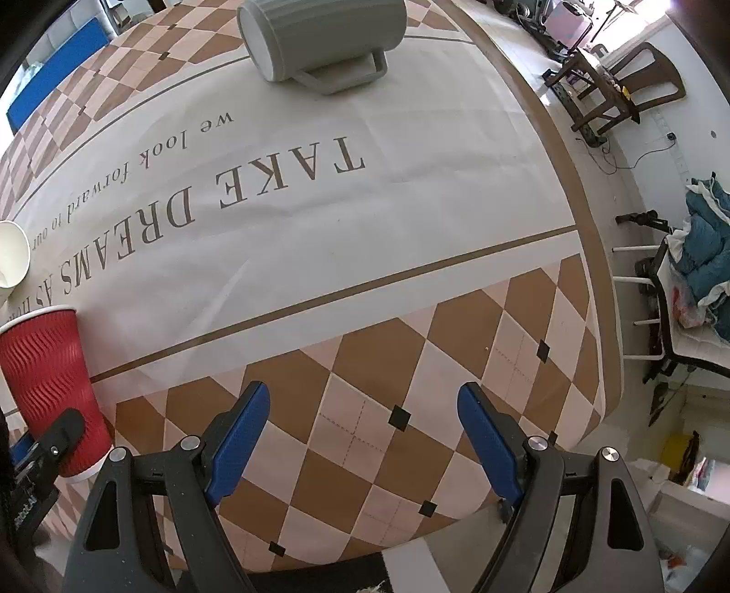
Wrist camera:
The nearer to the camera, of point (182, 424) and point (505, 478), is point (505, 478).
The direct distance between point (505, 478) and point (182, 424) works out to 18.5 cm.
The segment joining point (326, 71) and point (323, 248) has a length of 14.7 cm.
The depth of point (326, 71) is 15.7 cm.
